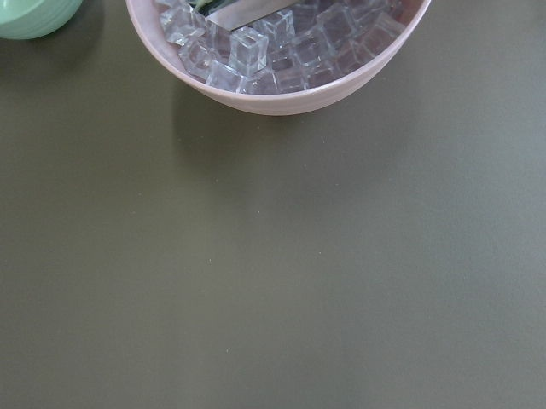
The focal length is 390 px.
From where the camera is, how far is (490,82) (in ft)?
0.99

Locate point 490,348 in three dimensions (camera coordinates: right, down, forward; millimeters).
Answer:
(148, 100, 270)

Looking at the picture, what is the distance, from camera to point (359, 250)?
295 millimetres

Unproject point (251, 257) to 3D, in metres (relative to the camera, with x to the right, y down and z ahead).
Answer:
(-0.018, 0.042, 0.305)

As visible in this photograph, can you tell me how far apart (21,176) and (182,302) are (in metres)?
0.18

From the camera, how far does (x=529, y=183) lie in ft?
0.94

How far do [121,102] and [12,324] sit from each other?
0.21 meters

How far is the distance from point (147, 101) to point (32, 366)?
237 mm

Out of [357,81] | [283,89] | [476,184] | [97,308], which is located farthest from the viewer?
[97,308]

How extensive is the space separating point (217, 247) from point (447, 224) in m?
0.17

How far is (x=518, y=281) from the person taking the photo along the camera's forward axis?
0.28 metres

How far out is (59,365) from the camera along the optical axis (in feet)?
1.02

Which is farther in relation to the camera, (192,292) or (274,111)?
(192,292)

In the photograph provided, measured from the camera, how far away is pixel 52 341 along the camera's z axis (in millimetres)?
317

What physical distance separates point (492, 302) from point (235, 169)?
213 millimetres

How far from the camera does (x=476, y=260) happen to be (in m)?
0.28

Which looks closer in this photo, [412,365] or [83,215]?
[412,365]

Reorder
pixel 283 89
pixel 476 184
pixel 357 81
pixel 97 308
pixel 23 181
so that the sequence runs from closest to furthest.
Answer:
pixel 357 81, pixel 283 89, pixel 476 184, pixel 97 308, pixel 23 181

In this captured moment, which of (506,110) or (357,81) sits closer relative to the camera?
(357,81)

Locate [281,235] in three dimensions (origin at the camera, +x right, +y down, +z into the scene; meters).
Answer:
(0.006, 0.025, 0.305)

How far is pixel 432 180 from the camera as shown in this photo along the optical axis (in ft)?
0.97

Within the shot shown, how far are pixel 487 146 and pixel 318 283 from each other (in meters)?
0.16

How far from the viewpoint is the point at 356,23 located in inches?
10.35
